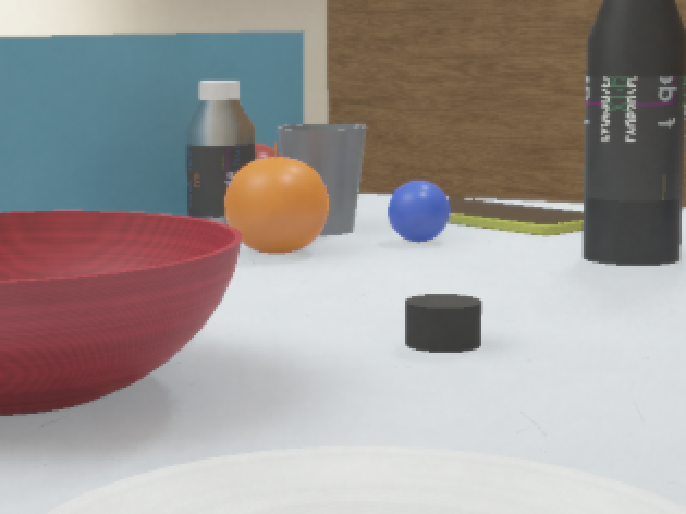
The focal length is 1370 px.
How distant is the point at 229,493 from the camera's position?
1.326 feet

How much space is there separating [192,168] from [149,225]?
0.356 metres

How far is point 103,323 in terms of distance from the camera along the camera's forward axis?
48.5 cm

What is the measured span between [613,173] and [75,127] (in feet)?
1.225

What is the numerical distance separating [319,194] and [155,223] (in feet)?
0.889

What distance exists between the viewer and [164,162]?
3.506ft

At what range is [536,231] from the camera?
986 millimetres

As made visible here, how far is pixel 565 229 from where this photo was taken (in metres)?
0.991

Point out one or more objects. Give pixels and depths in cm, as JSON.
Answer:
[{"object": "bottle", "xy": [216, 147], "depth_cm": 97.8}, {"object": "bowl", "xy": [1, 323], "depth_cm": 46.8}, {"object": "cap", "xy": [443, 323], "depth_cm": 62.7}, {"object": "phone", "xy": [515, 216], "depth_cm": 102.5}]

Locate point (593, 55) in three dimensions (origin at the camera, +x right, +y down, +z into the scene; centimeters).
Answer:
(15.3, -12.4, 85.7)

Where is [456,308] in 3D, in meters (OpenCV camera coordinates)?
(0.051, 0.023, 0.626)

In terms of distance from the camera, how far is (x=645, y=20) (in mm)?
838

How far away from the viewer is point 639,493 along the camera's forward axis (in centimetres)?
39.5

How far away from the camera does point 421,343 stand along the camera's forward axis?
24.89 inches
